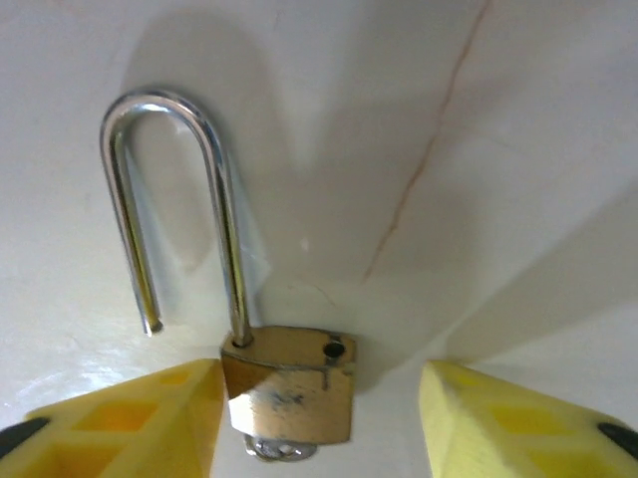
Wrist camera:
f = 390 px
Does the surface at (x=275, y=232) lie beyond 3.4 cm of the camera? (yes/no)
Yes.

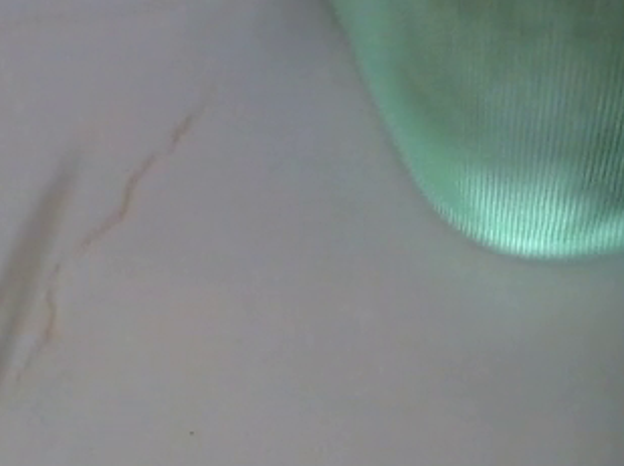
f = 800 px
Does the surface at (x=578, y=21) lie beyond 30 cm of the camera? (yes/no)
No.

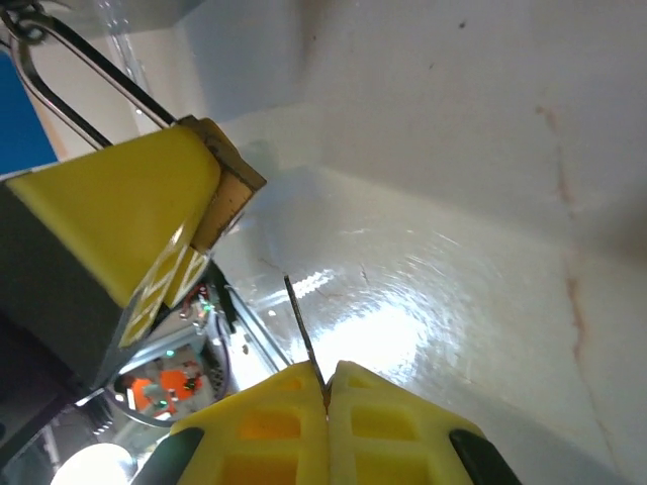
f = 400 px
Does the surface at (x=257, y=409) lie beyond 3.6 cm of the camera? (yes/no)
Yes.

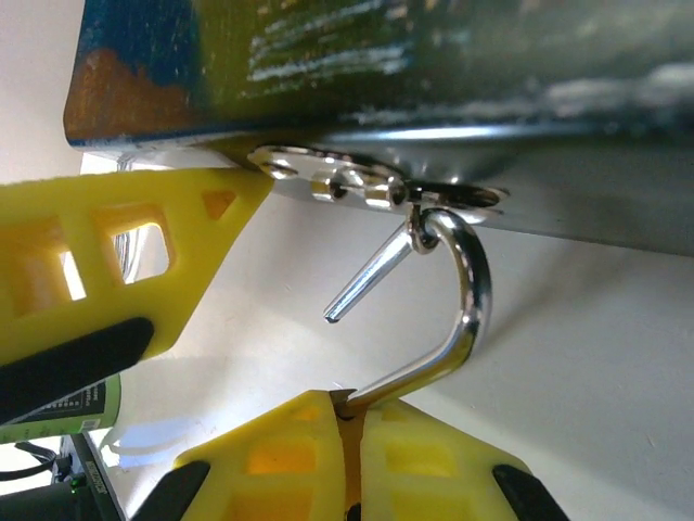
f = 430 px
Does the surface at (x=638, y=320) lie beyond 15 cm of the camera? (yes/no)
No.

